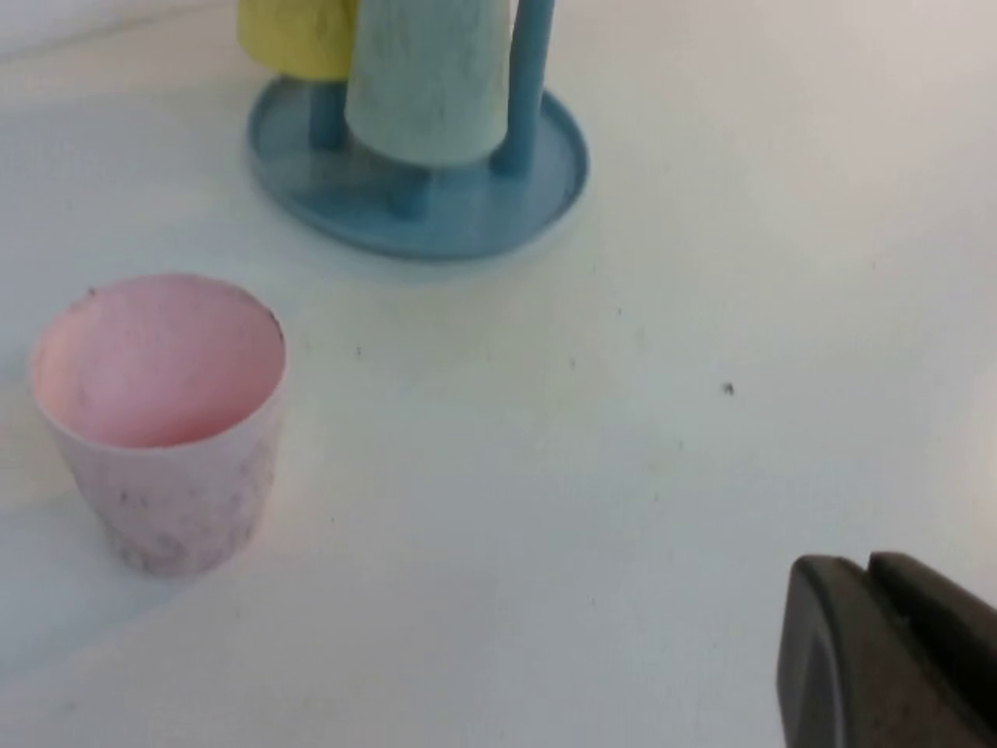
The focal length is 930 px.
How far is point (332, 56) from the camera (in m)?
0.45
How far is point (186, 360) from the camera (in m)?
0.33
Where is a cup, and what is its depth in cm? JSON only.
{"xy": [158, 377], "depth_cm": 33.0}
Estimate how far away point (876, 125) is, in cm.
57.9
